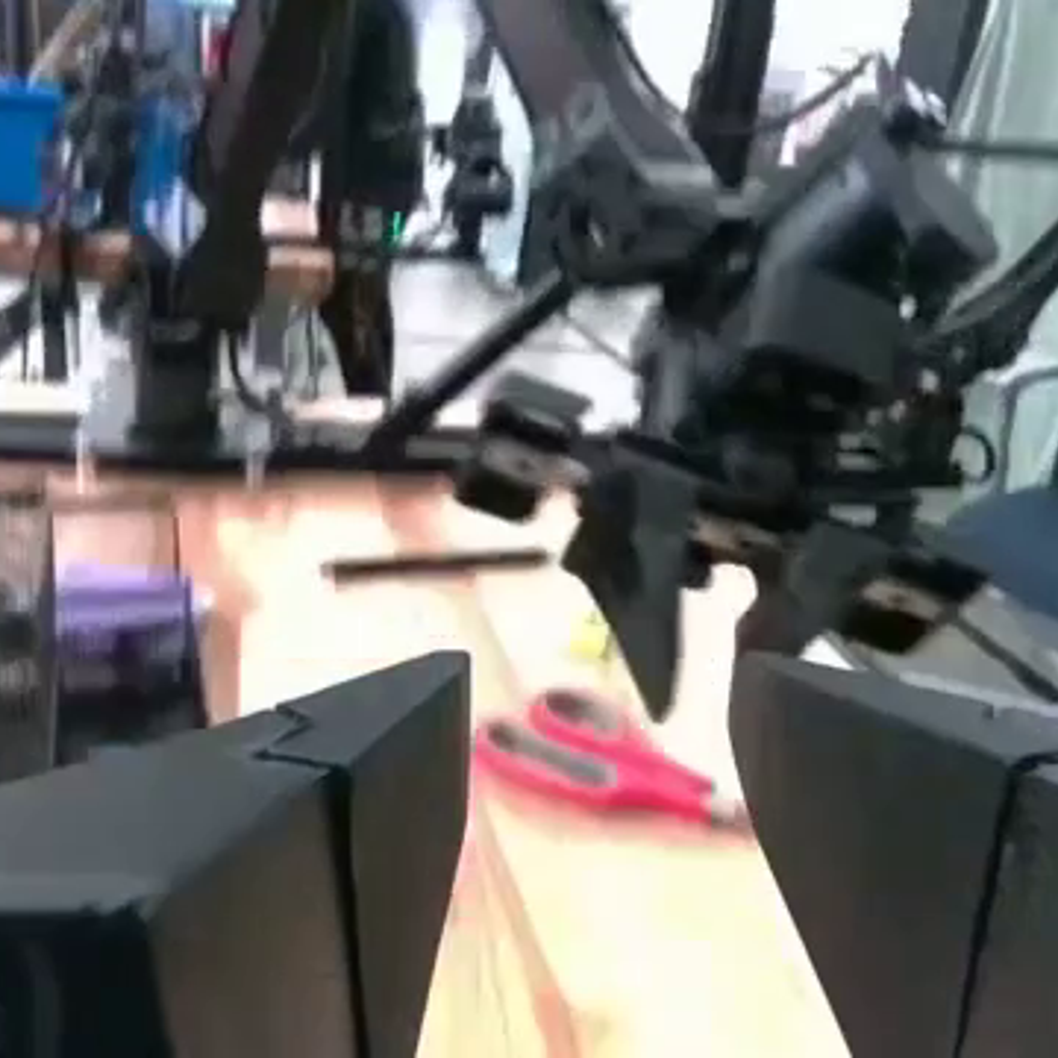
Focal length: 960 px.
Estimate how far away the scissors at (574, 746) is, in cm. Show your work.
Physical size ~ 10.0 cm
Opposite edges: (488, 721), (716, 789)
Size in the image = sqrt((716 - 488)**2 + (789 - 721)**2) = 238 px
Depth = focal length * physical size / size in the image = 960 * 10.0 / 238 = 40.3 cm
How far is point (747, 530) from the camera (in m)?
0.32
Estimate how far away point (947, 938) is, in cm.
7.0
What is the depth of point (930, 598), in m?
0.32
